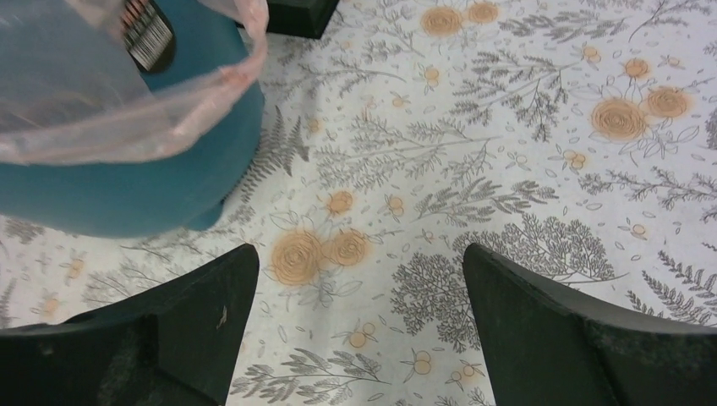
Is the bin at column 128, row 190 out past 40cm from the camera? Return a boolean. false
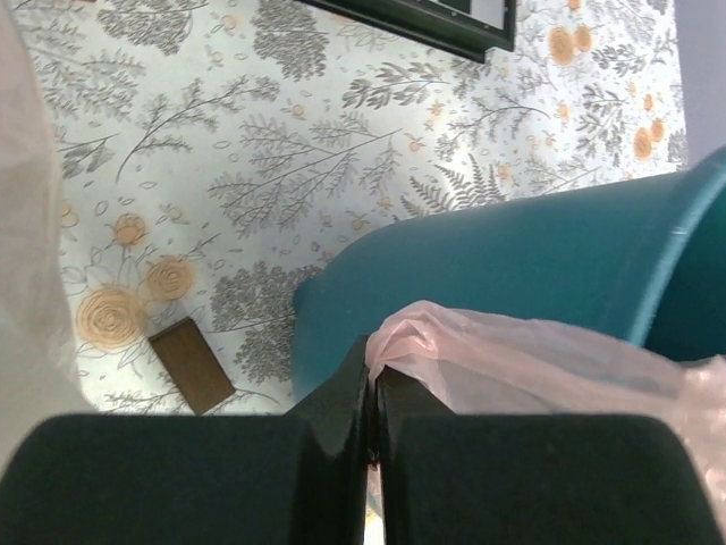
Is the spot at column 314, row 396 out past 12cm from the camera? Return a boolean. false
